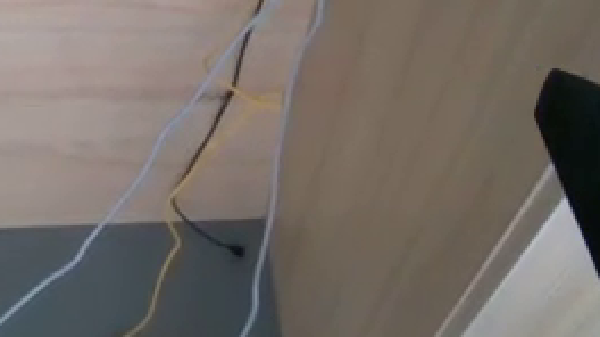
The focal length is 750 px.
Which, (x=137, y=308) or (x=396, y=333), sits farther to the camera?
(x=137, y=308)

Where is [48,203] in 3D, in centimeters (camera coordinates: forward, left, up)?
(113.7, 39.6, -5.8)

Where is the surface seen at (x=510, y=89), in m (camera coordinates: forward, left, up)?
(0.488, -0.131, 0.049)

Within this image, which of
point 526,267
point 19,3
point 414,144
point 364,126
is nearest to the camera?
point 526,267

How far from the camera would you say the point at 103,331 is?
3.574 ft

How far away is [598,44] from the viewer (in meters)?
0.403

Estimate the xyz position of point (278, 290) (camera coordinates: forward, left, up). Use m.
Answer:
(1.139, 0.036, -0.184)

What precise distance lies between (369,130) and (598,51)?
0.347m

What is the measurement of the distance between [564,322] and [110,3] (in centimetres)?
58.9

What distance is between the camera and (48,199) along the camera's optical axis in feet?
3.714

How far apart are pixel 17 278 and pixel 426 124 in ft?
2.494

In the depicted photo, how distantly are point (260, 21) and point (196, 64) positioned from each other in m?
0.110

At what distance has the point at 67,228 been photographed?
1170mm

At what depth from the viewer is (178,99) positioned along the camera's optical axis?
1005 millimetres

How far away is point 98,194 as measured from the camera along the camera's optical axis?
1.140m

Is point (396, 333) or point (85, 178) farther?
point (85, 178)

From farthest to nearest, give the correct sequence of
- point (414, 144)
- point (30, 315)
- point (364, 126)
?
point (30, 315)
point (364, 126)
point (414, 144)

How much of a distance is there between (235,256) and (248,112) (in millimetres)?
265

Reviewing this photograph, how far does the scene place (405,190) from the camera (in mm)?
655

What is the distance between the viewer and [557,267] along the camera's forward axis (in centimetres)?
51.4

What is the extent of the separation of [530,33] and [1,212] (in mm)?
925

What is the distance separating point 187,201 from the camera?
3.892ft

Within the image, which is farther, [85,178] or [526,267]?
[85,178]
